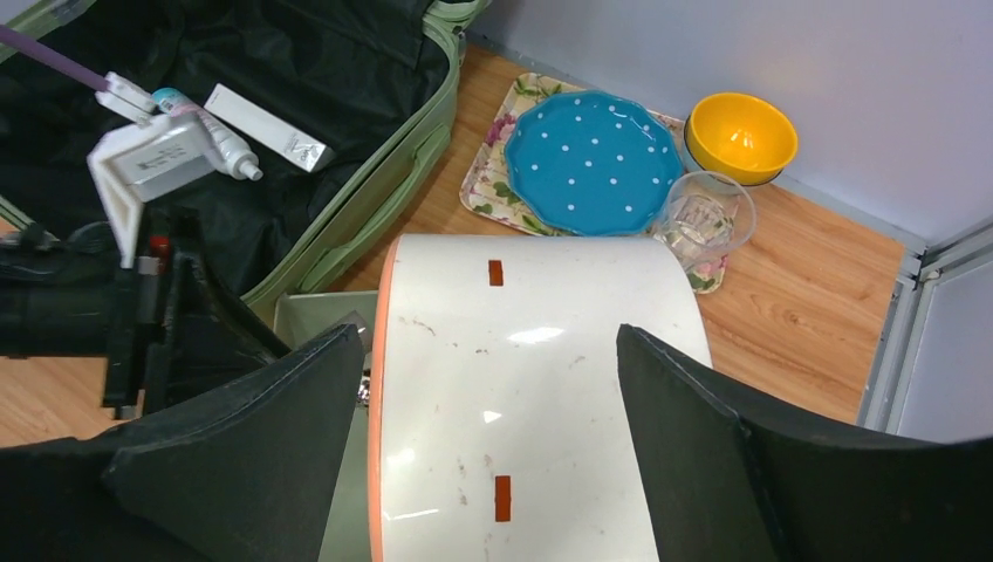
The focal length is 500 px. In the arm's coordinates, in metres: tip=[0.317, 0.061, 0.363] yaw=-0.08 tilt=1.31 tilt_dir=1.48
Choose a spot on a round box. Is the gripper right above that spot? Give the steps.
Round box: at (527, 388)
Going straight down, the gripper lands at: (468, 402)
Gap right in the picture ≈ 0.029 m
Gap up in the picture ≈ 0.007 m
Picture right, in the arm's axes = (cos(yaw), sin(yaw)) = (cos(-0.08), sin(-0.08)) = (0.997, -0.080)
Picture up, in the arm's axes = (-sin(yaw), cos(yaw)) = (0.080, 0.997)
Move = gap right × picture right + gap up × picture up = 0.029 × (0.997, -0.080) + 0.007 × (0.080, 0.997) = (0.029, 0.005) m
New position = tip + move = (0.317, 0.061) + (0.029, 0.005) = (0.346, 0.066) m
Distance to move = √(0.029² + 0.005²) = 0.029 m
Lined up (within 0.02 m)? 0.029 ≥ 0.02, so no
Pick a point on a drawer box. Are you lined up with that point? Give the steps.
Drawer box: at (527, 351)
Going straight down, the gripper lands at: (468, 402)
Gap right in the picture ≈ 0.029 m
Gap up in the picture ≈ 0.025 m
Picture right, in the arm's axes = (cos(yaw), sin(yaw)) = (cos(-0.08), sin(-0.08)) = (0.997, -0.080)
Picture up, in the arm's axes = (-sin(yaw), cos(yaw)) = (0.080, 0.997)
Move = gap right × picture right + gap up × picture up = 0.029 × (0.997, -0.080) + 0.025 × (0.080, 0.997) = (0.031, 0.023) m
New position = tip + move = (0.317, 0.061) + (0.031, 0.023) = (0.348, 0.084) m
Distance to move = √(0.031² + 0.023²) = 0.039 m
Lined up (within 0.02 m)? 0.039 ≥ 0.02, so no
